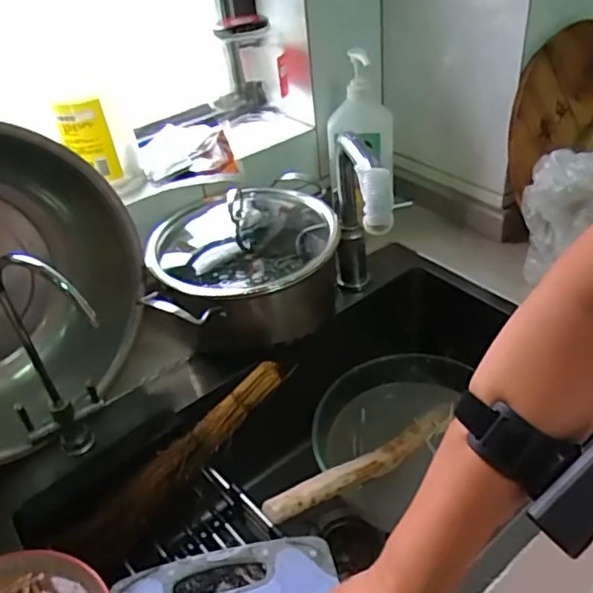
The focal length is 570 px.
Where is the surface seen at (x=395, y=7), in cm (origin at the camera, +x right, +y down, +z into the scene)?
(15.6, -45.7, 90.0)

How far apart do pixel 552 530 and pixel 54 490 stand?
51.9cm

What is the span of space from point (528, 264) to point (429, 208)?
22.1cm

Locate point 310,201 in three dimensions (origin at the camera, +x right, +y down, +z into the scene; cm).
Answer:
(1.9, -13.2, 79.1)

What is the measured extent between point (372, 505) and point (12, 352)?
0.49 metres

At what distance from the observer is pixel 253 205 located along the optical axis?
2.545ft

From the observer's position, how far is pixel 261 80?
90.8 centimetres

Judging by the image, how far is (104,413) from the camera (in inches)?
27.38

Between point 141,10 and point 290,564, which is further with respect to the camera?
point 141,10

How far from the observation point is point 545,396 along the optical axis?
1.156ft

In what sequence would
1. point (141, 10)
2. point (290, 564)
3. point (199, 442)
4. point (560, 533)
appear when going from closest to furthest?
point (560, 533)
point (290, 564)
point (199, 442)
point (141, 10)

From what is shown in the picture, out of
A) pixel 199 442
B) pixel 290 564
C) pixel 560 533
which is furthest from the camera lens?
pixel 199 442

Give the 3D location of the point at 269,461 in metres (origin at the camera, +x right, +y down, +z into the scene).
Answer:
(-0.040, 0.241, 0.833)

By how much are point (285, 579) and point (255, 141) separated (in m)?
0.66

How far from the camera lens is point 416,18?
3.057ft

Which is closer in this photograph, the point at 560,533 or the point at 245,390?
the point at 560,533

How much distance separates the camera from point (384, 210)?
60.4 cm

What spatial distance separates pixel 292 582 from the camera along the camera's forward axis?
50.7 cm

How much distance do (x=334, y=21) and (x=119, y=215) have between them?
449 mm

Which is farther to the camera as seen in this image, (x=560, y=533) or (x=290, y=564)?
(x=290, y=564)

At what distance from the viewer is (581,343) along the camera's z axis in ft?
1.13

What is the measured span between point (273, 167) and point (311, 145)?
7.9cm

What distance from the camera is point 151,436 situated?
67.3 centimetres
